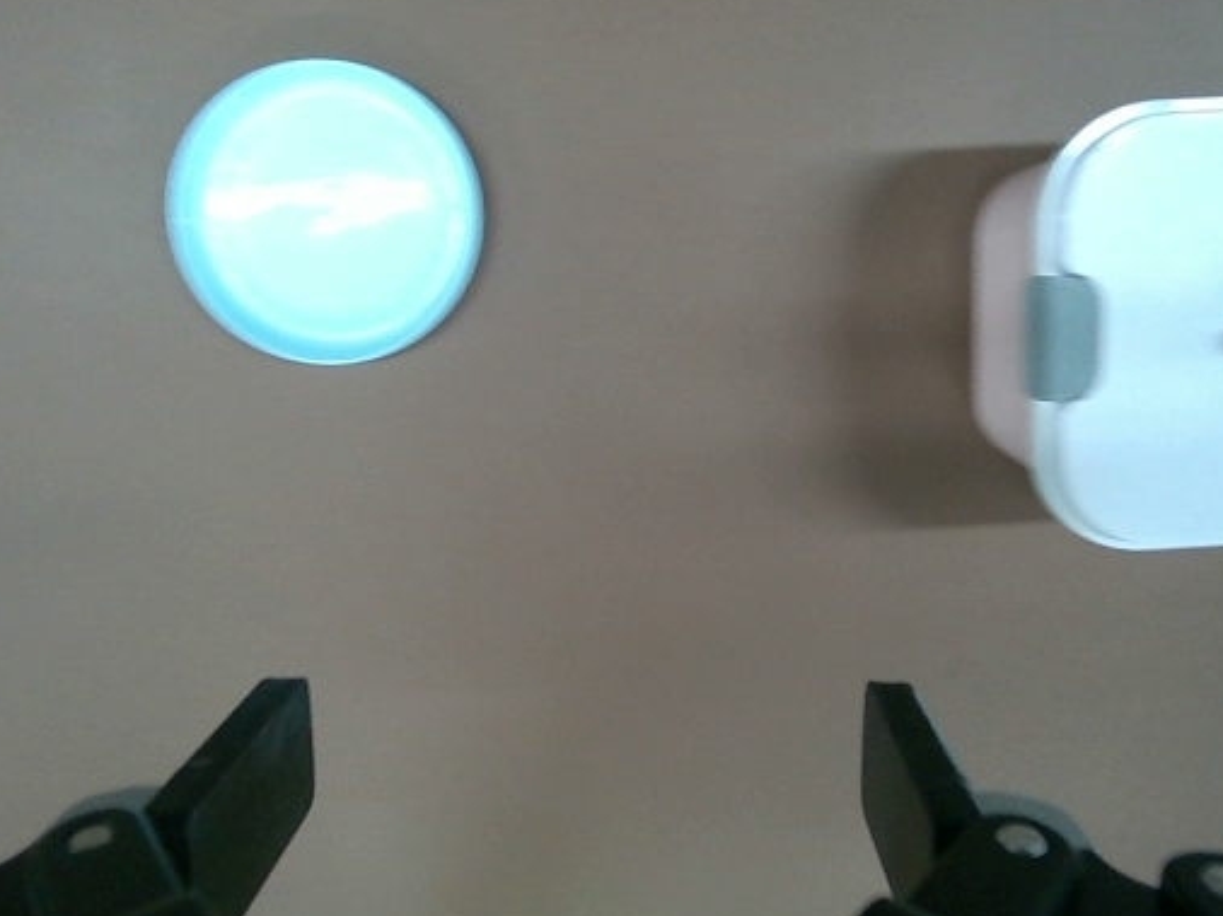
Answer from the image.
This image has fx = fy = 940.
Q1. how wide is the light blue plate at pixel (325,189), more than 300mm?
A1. No

